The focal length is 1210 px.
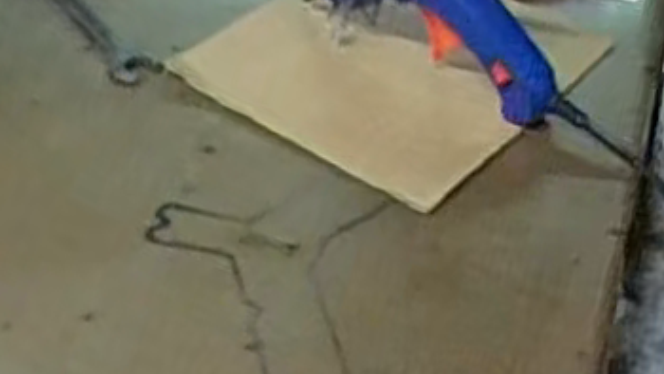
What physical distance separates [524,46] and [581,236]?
0.10m

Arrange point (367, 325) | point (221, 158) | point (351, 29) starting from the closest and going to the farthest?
point (367, 325)
point (221, 158)
point (351, 29)

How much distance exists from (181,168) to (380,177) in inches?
3.45

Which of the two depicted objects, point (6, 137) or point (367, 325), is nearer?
point (367, 325)

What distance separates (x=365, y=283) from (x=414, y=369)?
0.156 feet

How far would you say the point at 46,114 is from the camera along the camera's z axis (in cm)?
57.4

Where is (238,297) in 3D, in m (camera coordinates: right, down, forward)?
(-0.037, 0.043, 0.480)

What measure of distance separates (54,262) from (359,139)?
0.14m

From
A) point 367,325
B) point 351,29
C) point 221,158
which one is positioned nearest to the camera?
point 367,325

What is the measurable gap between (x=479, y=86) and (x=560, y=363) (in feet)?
0.55

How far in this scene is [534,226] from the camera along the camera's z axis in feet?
1.68

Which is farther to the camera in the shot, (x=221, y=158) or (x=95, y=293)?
(x=221, y=158)

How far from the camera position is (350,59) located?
0.61 m

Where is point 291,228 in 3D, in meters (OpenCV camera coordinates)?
(-0.017, 0.017, 0.507)

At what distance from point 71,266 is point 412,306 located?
0.14 m

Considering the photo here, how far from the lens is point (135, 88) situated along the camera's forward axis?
1.909 feet

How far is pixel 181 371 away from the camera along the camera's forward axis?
45.4cm

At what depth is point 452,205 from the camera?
521 millimetres

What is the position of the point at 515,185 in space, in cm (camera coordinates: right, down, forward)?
(8.1, -0.1, 53.0)

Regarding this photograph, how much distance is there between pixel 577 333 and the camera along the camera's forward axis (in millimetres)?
461

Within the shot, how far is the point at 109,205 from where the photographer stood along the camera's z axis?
521 millimetres

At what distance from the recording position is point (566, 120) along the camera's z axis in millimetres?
547

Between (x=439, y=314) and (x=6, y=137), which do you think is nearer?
(x=439, y=314)
